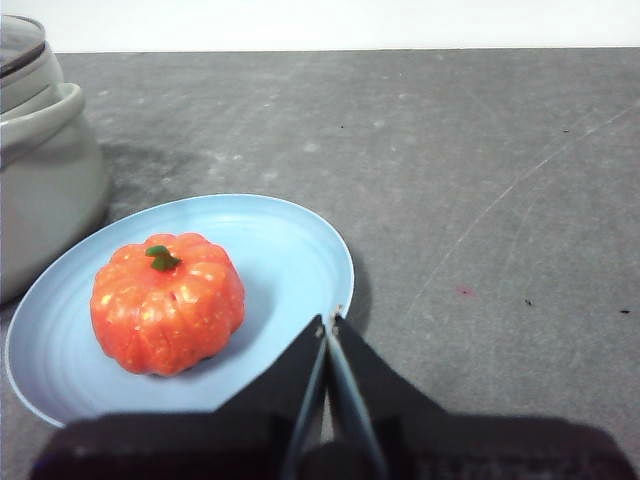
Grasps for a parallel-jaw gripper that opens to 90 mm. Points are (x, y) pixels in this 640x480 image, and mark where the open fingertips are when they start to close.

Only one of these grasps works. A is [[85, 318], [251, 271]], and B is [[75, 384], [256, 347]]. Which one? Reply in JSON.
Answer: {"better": "A", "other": "slips"}

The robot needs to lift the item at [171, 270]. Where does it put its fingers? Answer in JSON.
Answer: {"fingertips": [[80, 333], [245, 265]]}

